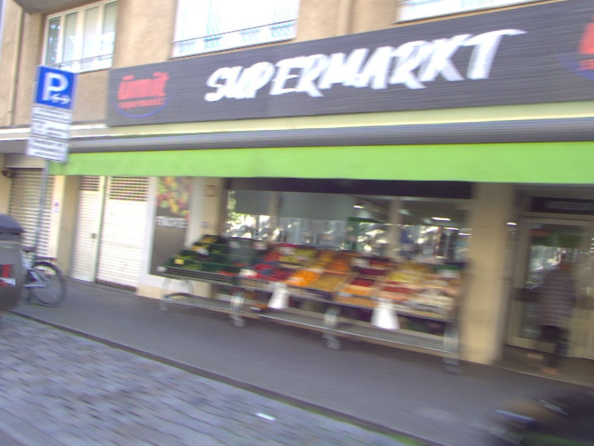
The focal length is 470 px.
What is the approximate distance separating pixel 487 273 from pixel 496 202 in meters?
0.92

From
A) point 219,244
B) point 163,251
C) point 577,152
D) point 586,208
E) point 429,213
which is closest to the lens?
point 577,152

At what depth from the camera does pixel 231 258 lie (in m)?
7.96

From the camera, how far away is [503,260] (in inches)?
255

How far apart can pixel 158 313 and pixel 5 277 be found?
266cm

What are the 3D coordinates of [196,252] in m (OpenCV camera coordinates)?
(-1.79, 0.51, 8.44)

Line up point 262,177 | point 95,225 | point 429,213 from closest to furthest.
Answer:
1. point 262,177
2. point 95,225
3. point 429,213

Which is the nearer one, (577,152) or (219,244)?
(577,152)

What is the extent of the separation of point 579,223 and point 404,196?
2799 millimetres

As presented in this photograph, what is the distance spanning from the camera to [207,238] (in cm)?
893

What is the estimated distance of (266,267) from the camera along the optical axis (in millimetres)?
7601

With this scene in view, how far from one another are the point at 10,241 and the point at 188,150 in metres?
2.44

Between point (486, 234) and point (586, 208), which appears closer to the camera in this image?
point (486, 234)

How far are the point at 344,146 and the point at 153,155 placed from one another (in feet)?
9.67

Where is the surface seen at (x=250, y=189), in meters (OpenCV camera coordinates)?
(-0.87, -0.58, 8.75)

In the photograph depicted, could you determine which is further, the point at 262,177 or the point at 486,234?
the point at 486,234

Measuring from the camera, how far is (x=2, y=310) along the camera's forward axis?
5869 millimetres

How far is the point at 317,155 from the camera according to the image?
5.23 metres

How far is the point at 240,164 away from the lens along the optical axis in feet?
19.0

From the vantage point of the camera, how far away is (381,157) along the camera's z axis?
4.84 metres

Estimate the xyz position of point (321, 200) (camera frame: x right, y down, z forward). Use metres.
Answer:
(0.62, -0.53, 12.21)

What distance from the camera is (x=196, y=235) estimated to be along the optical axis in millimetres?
9217

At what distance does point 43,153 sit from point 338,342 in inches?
215
